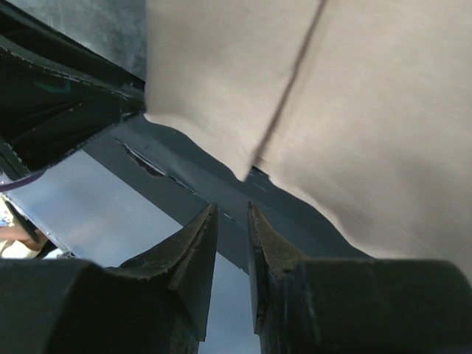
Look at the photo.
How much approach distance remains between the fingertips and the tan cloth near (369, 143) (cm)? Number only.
2.1

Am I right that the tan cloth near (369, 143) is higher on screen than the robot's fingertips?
yes

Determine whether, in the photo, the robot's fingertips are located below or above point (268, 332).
above

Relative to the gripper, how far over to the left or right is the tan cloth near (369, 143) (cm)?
6.7 to the right

